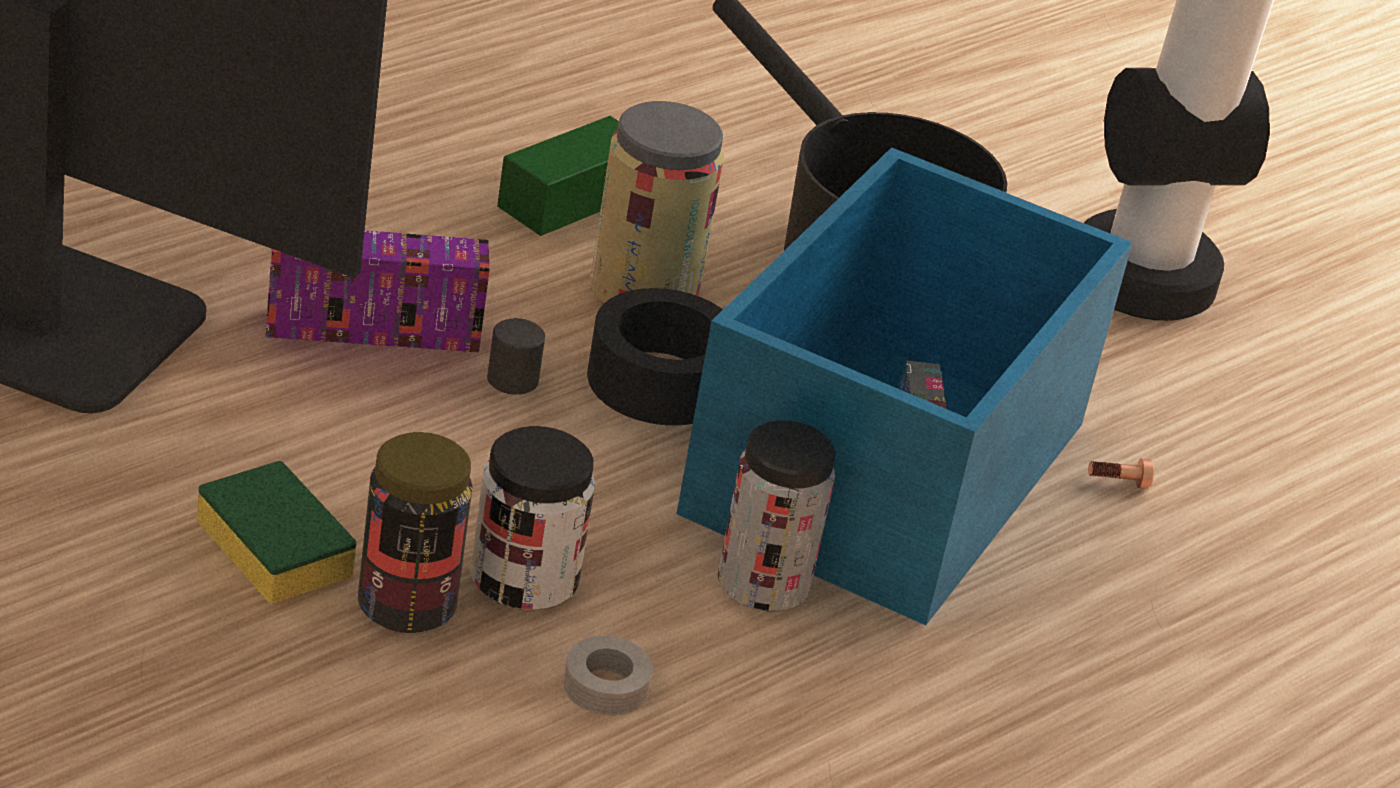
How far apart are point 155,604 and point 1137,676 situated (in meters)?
0.674

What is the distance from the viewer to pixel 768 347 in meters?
2.021

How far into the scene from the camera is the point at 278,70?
6.568ft

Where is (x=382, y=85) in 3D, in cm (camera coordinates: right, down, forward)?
(-27.4, -26.6, 255.8)

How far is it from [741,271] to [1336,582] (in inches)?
21.38

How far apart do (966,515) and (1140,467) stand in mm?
238

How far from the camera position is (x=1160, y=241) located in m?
2.418

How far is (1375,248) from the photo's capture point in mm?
2584

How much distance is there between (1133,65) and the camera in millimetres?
2794

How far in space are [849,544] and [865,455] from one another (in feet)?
0.253

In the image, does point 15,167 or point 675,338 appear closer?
point 15,167

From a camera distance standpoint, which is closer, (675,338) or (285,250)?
(285,250)

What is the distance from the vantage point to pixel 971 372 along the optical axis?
2.310 meters

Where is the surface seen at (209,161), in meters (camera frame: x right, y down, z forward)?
(-0.342, -0.162, 2.064)

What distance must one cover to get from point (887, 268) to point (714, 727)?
491mm

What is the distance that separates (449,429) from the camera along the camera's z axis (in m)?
2.173

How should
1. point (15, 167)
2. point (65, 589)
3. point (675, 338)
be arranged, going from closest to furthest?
point (65, 589), point (15, 167), point (675, 338)

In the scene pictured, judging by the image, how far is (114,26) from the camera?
203.5 centimetres

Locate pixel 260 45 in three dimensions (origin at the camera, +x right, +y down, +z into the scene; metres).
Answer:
(-0.296, -0.235, 1.997)

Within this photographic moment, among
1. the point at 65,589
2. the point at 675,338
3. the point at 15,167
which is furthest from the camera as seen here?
the point at 675,338

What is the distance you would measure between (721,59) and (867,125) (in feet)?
0.885

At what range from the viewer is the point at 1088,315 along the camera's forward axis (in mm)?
2159
